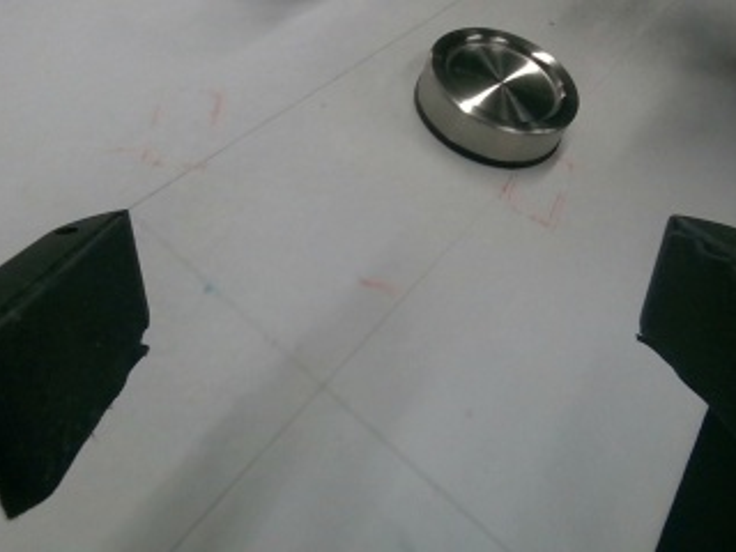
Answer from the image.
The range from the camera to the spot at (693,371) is 8 centimetres.
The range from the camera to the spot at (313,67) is 23 centimetres.
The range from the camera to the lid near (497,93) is 23 centimetres.
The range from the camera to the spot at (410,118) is 23 centimetres.
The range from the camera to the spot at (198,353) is 15 centimetres.
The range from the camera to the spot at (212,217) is 18 centimetres.
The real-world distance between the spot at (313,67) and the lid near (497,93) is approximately 9 centimetres.
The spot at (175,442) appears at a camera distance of 14 centimetres.
